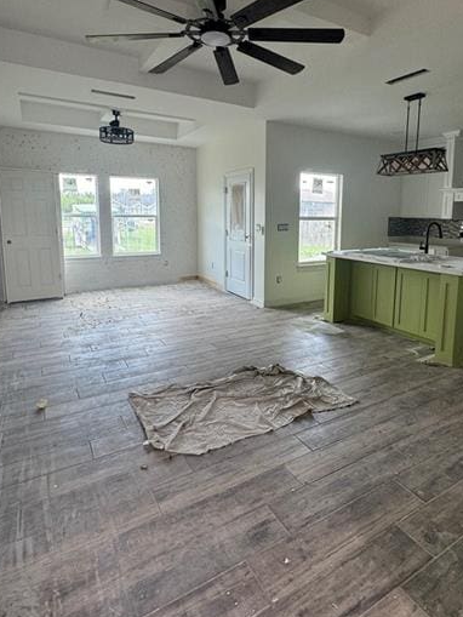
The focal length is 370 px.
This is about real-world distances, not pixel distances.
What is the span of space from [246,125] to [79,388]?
4.09 metres

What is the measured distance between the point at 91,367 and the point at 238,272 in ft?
9.93

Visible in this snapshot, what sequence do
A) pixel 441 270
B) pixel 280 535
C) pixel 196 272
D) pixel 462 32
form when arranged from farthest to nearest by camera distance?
pixel 196 272 > pixel 441 270 > pixel 462 32 > pixel 280 535

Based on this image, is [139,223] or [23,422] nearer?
[23,422]

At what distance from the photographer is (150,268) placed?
714 cm

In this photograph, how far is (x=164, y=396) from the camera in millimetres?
3000

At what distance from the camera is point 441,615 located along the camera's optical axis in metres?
1.42

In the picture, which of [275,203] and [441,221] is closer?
[275,203]

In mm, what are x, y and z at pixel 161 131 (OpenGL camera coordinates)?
(-1157, 3040, -6105)

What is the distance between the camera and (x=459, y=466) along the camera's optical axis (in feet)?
6.91

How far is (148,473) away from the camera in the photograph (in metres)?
2.24

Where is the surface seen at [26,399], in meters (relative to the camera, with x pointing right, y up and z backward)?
(-1.51, -0.64, -3.10)

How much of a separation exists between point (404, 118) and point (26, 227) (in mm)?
5743

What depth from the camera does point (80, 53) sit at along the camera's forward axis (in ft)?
11.2

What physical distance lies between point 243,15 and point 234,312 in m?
3.84

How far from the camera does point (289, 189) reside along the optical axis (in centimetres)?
519

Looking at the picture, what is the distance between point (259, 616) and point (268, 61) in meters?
2.92

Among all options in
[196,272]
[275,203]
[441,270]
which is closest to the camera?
[441,270]

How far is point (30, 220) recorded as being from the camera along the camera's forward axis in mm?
5928

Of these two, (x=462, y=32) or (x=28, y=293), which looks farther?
(x=28, y=293)

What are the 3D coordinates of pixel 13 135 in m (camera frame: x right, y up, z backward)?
(-3.24, 2.67, -5.70)

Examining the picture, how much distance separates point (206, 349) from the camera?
13.0 feet

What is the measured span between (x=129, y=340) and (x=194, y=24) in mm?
3150
